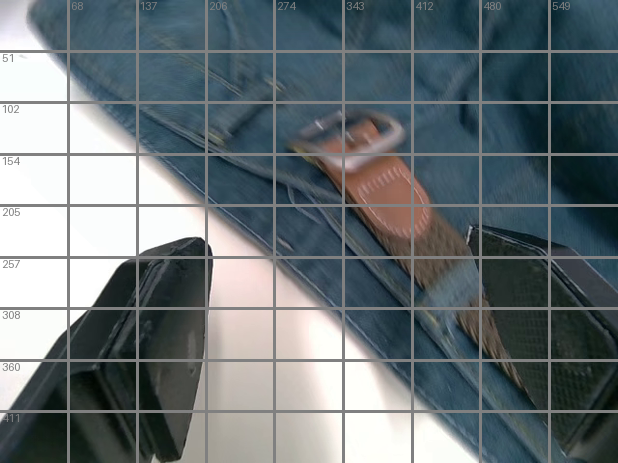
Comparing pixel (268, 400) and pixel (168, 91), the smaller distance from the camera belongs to pixel (268, 400).
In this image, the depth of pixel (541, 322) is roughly 2.7 in.
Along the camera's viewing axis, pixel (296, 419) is 4.6 in out.
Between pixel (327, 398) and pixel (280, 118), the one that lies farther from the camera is pixel (280, 118).
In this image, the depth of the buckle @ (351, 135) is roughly 5.4 in.
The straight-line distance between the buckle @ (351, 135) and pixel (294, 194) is 1.2 in.
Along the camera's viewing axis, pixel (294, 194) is 5.4 in out.
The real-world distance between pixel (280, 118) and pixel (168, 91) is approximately 1.7 in.
